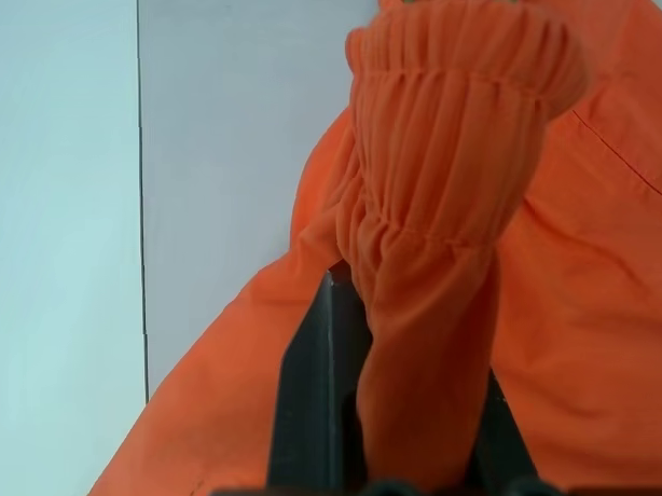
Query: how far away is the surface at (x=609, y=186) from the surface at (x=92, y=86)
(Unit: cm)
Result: 35.0 centimeters
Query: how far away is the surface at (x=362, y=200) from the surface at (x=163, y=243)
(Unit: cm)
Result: 24.4 centimeters
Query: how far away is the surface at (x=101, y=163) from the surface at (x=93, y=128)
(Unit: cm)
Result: 3.1 centimeters
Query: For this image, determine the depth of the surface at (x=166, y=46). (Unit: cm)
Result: 30.9 centimeters
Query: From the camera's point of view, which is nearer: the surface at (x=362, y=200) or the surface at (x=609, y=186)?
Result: the surface at (x=362, y=200)
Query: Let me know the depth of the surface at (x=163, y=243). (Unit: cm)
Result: 28.1 centimeters
